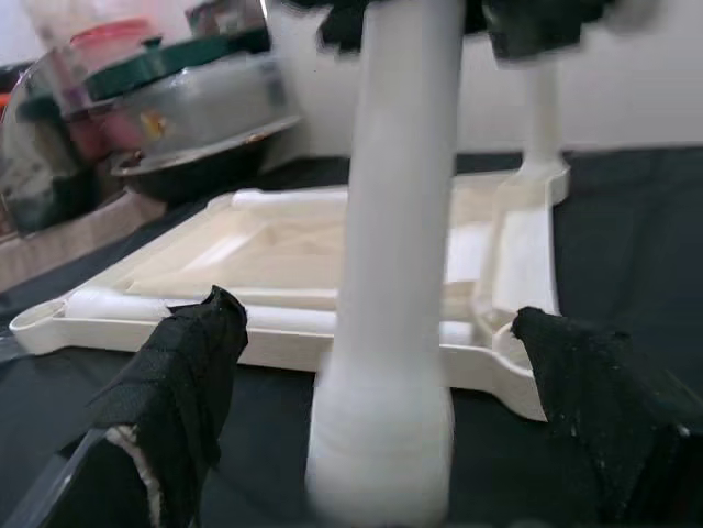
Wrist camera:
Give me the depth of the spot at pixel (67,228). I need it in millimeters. 914 millimeters
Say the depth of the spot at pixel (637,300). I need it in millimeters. 316 millimeters
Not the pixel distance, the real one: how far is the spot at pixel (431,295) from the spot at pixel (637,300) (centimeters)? 25.8 centimeters
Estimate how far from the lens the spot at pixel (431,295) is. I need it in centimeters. 13.0 centimeters
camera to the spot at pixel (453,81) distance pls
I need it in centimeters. 12.7 centimeters
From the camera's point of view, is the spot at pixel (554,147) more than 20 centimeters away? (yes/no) yes
